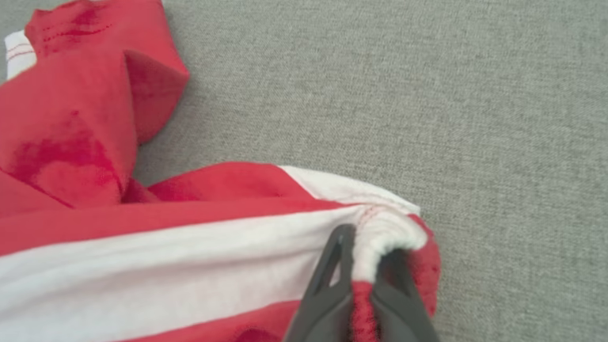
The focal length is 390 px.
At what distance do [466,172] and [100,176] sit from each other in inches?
5.20

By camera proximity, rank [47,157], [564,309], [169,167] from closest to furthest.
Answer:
1. [564,309]
2. [47,157]
3. [169,167]

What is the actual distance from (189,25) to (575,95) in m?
0.19

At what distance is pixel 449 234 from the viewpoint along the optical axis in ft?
0.42

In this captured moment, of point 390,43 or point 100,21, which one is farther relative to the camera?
point 100,21

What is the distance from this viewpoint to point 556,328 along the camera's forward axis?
10.5cm

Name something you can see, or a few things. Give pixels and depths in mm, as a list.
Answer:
- cloth (37,158): 148 mm

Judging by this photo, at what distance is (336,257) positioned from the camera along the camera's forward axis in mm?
92

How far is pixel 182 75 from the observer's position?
0.609ft

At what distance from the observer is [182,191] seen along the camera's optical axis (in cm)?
14.6

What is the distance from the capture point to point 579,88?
147 mm

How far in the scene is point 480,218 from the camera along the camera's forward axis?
12.8cm

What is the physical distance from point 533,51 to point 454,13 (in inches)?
1.68

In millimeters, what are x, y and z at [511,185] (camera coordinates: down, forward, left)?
(5, 132, -74)

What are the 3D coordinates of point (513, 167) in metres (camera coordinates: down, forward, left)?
(-0.002, 0.135, -0.076)

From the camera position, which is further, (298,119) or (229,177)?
(298,119)

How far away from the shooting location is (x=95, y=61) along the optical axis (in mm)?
165

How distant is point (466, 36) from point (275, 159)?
4.06 inches
